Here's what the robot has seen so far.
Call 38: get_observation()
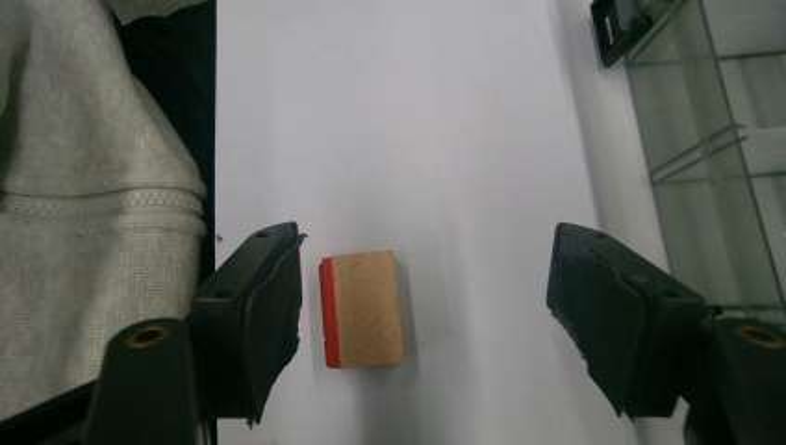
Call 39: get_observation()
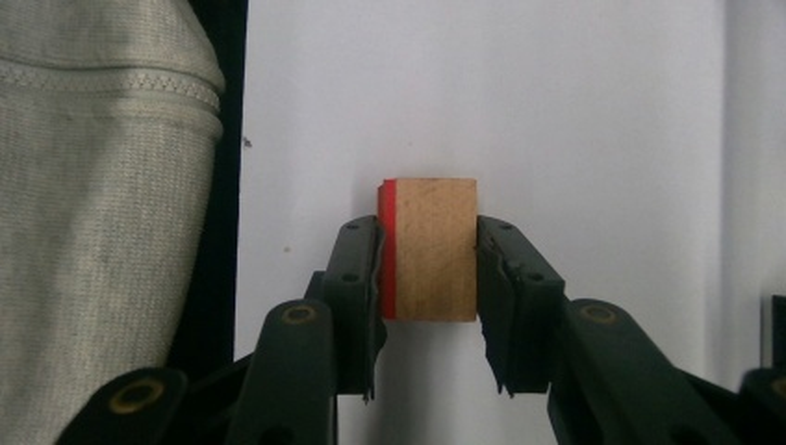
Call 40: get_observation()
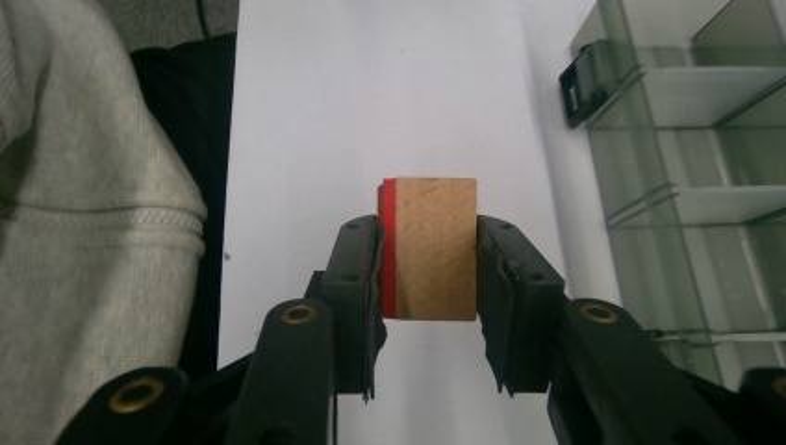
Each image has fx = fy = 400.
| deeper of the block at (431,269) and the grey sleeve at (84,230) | the grey sleeve |
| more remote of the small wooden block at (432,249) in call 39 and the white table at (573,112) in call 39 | the white table |
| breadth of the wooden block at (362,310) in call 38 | 2 cm |
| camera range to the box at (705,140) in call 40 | 19 cm |
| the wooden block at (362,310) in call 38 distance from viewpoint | 12 cm |
